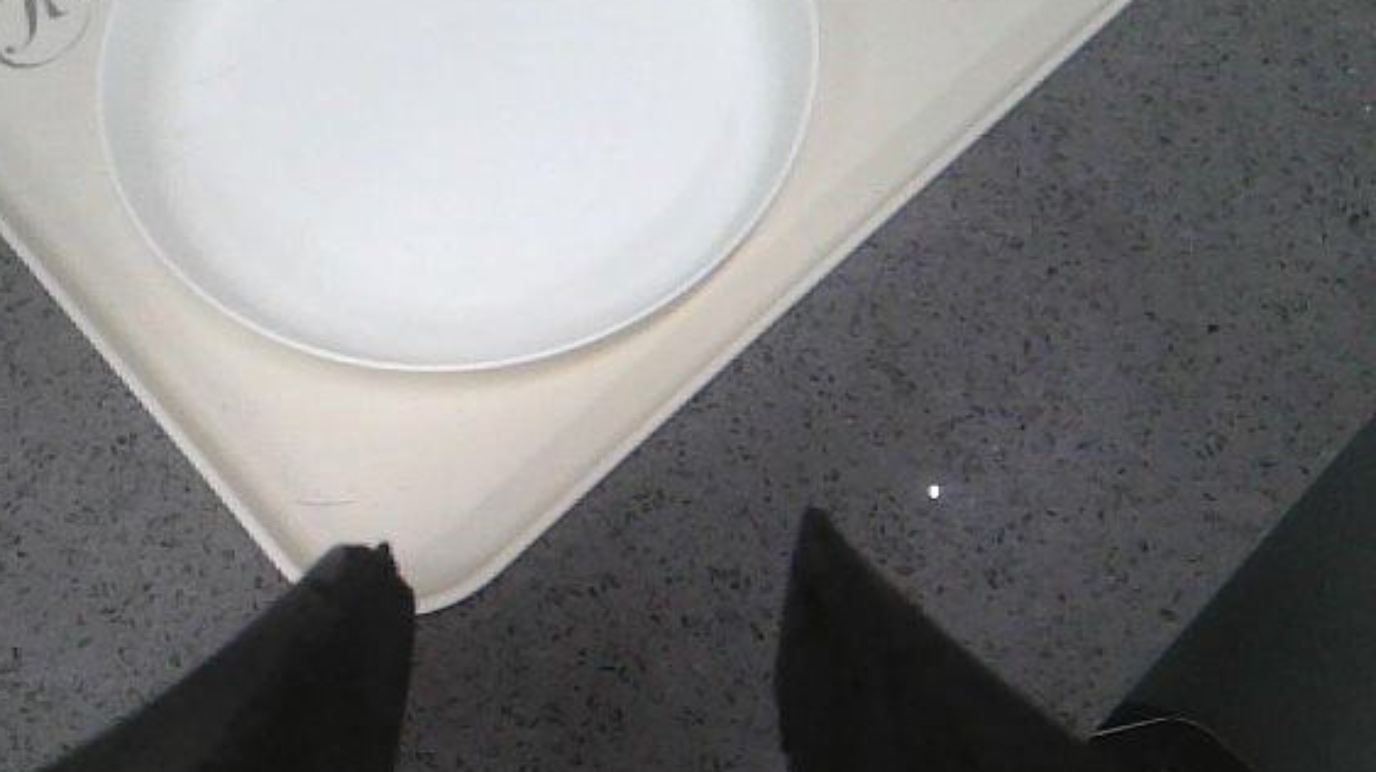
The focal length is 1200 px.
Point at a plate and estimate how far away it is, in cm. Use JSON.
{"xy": [455, 94], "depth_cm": 32.4}
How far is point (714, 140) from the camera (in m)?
0.313
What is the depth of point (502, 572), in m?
0.275
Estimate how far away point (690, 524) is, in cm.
27.8
